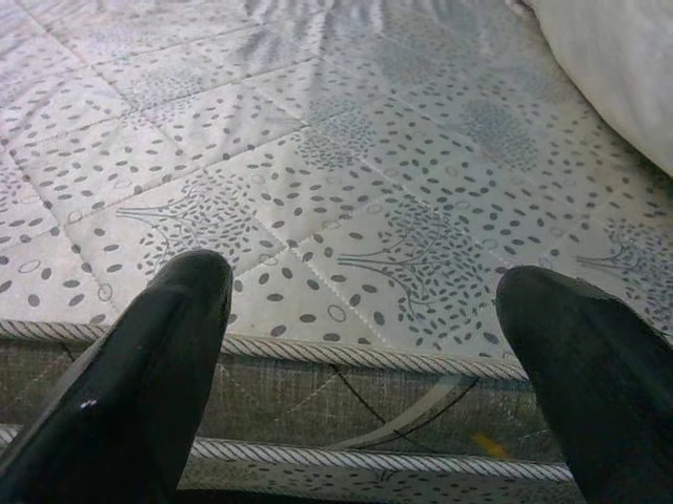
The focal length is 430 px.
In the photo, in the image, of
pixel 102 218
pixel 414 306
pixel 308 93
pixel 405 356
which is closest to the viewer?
pixel 405 356

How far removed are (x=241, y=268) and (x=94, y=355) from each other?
0.616ft

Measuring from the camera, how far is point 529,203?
31.0cm

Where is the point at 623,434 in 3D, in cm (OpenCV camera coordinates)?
(4.2, 2.7, 6.3)

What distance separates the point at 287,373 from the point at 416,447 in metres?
0.085

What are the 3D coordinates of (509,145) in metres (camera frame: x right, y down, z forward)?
(0.142, -0.090, 0.361)

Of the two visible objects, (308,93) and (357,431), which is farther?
(308,93)

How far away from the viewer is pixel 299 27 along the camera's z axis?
0.491m

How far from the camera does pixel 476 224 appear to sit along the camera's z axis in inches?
11.39

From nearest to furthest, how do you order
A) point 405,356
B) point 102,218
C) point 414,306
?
point 405,356 → point 414,306 → point 102,218

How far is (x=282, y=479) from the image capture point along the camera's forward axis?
0.300 meters

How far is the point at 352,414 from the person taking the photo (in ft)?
0.734

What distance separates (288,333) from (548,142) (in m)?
0.292

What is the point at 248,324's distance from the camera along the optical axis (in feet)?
0.741

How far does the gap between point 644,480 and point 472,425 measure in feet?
0.590

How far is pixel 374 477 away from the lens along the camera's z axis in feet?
0.918

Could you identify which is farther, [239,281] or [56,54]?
[56,54]

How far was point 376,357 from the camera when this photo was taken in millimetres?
214

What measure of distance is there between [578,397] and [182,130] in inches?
13.19

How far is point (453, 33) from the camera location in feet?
1.701

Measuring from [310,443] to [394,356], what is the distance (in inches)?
2.86

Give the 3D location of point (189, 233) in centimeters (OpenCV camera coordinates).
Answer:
(-9.3, -1.1, 26.5)

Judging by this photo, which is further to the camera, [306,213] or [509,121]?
[509,121]
